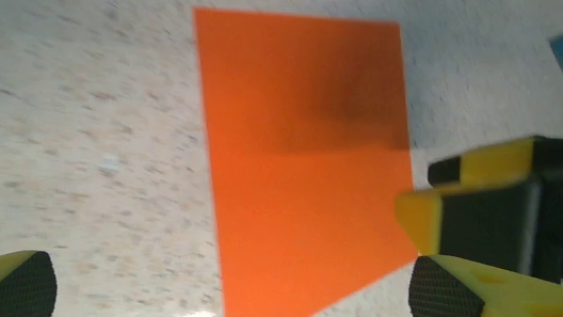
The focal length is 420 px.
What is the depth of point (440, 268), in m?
0.080
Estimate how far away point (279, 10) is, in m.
0.256
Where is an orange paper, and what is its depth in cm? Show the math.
Location: (305, 101)
Edge pixels: (296, 16), (325, 307)
Size in the image = sqrt((325 - 296)^2 + (307 - 16)^2) = 292 px
Real size ≈ 18.8 cm
Distance from the camera = focal length * real size / size in the image = 420 * 18.8 / 292 = 27.0 cm
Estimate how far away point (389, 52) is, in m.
0.322
